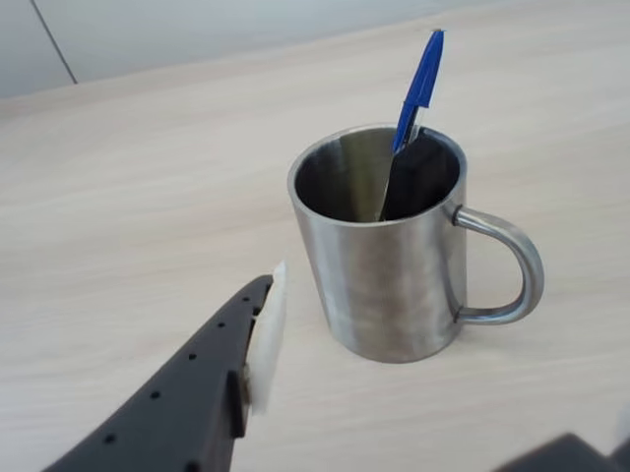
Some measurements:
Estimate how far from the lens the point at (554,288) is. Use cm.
25.4 cm
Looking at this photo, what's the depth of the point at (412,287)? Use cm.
19.8 cm
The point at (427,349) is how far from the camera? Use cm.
23.4 cm
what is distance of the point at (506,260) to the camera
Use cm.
27.3 cm
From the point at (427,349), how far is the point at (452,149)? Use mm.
130 mm
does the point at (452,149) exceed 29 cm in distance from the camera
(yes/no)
No
